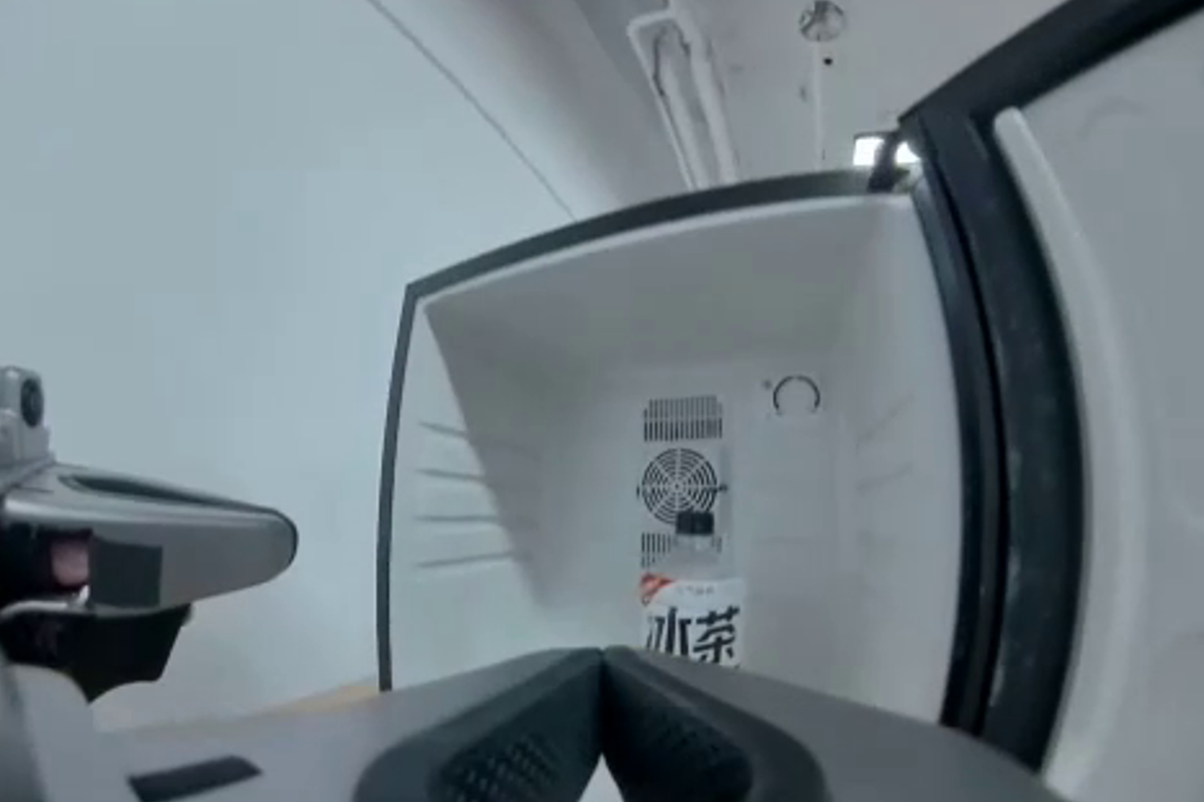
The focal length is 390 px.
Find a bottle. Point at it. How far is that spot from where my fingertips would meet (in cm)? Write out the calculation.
Where the fingertips would meet: at (573, 637), depth ≈ 10.7 cm
Bottle: at (687, 594), depth ≈ 25.8 cm
Forward = object depth − fingertip depth = 25.8 − 10.7 = 15.1 cm
Right of the fingertips ≈ 6.9 cm
Down from the fingertips ≈ 4.4 cm
Straight-line distance = √(forward² + right² + down²) = √(15.1² + 6.9² + 4.4²) = 17.2 cm
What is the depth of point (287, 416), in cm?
53.7
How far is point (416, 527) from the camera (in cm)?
31.3
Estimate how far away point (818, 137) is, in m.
1.66
